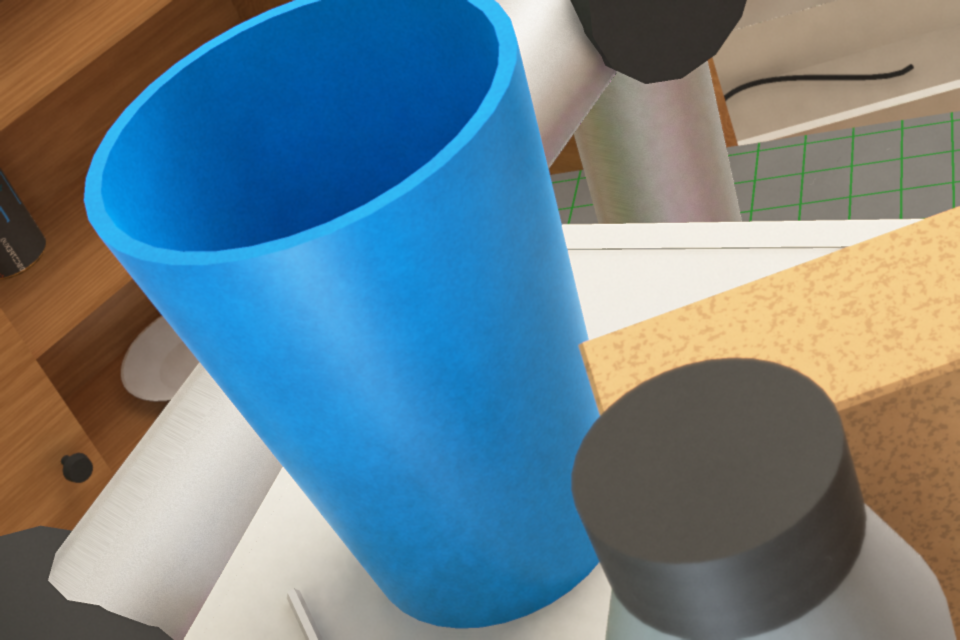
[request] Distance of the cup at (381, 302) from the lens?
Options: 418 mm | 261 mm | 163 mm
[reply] 261 mm
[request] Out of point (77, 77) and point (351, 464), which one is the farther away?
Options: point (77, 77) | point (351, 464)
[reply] point (77, 77)
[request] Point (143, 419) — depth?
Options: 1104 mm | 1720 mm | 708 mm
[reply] 1720 mm
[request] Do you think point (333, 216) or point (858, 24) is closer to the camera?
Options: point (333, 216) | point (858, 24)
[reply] point (333, 216)
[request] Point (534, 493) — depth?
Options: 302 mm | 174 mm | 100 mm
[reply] 302 mm
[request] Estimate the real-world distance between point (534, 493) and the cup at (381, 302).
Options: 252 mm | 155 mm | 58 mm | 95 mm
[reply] 58 mm
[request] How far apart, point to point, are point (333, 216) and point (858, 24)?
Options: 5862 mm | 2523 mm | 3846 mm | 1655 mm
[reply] 1655 mm
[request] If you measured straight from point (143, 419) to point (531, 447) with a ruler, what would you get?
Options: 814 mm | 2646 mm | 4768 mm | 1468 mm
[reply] 1468 mm
